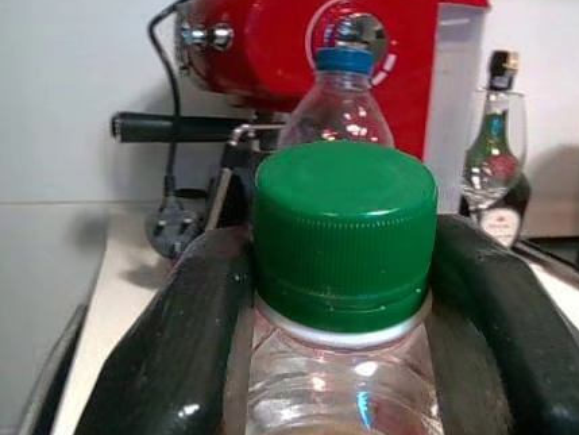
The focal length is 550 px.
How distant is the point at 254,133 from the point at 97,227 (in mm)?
260

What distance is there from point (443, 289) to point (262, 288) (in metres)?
0.027

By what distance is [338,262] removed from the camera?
0.076 m

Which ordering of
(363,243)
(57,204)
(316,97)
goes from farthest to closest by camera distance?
(57,204)
(316,97)
(363,243)

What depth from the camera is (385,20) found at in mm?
429

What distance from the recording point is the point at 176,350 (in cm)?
6.4

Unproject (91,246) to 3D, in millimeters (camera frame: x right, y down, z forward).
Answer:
(-223, 33, 627)

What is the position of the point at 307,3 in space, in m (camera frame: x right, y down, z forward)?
(0.013, -0.162, 0.410)

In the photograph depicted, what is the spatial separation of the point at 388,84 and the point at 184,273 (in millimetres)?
390

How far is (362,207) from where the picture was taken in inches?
2.96

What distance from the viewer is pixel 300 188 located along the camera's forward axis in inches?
3.16

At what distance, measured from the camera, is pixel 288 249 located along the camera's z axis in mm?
78

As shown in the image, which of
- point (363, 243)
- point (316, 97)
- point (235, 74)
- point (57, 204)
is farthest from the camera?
point (57, 204)

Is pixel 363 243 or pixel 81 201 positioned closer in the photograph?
pixel 363 243

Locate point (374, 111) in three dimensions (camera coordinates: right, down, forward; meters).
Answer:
(0.044, -0.055, 0.285)

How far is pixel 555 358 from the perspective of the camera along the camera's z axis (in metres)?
0.061

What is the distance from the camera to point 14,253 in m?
0.604

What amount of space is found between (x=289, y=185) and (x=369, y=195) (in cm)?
1.2

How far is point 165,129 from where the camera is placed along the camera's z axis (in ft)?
1.615

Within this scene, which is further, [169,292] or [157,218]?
[157,218]

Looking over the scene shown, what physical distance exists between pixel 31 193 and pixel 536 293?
611mm

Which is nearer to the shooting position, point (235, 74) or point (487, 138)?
point (235, 74)

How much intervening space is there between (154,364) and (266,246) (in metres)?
0.025
